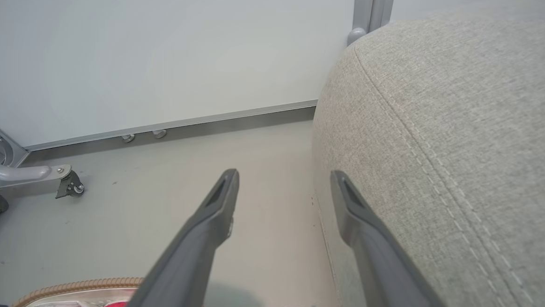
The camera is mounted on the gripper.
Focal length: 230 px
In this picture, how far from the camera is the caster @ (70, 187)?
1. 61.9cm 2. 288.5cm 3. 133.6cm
1

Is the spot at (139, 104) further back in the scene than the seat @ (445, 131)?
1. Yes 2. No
1

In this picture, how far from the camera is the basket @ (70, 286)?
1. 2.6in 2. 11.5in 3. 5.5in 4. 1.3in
2

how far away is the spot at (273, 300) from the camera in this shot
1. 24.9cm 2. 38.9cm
2

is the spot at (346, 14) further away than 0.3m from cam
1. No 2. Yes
2

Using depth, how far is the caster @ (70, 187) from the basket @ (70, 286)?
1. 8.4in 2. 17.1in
2

